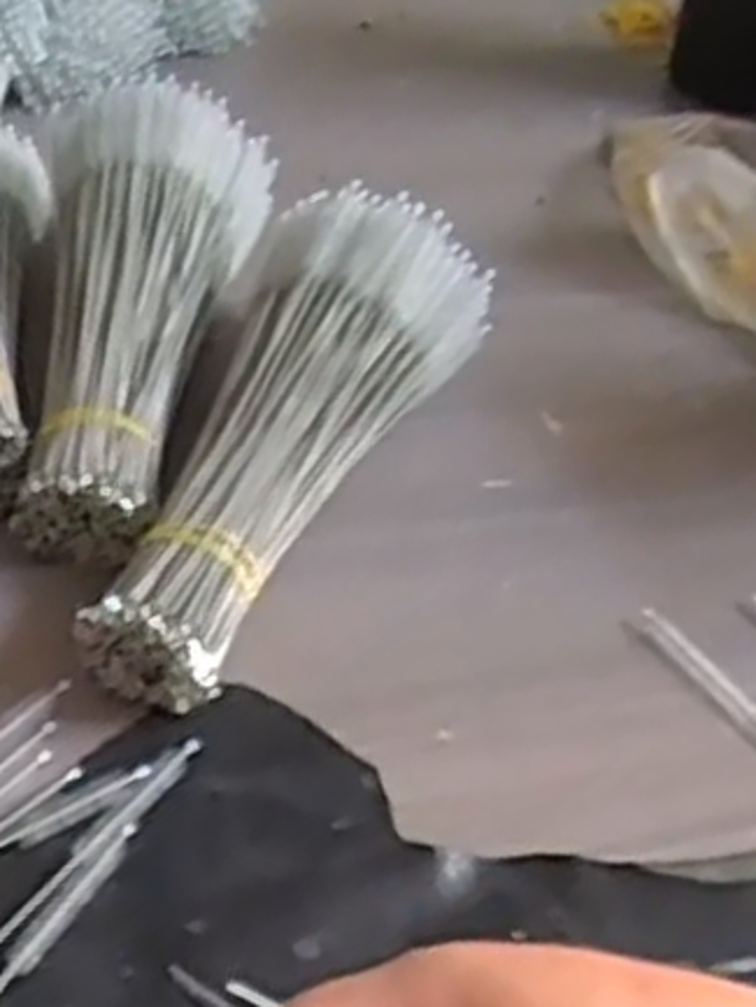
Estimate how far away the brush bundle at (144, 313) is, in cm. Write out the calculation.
Endpoints: (172, 79), (119, 563)
Physical span: about 20.4 cm
Apparent span = sqrt((172 - 119)^2 + (563 - 79)^2) = 487 px
Focal length: about 1540 px
Depth = focal length * physical span / apparent span = 1540 * 20.4 / 487 = 64.5 cm
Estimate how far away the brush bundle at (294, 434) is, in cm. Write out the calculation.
Endpoints: (418, 204), (161, 710)
Physical span: about 22.0 cm
Apparent span = sqrt((418 - 161)^2 + (710 - 204)^2) = 568 px
Depth = focal length * physical span / apparent span = 1540 * 22.0 / 568 = 59.6 cm
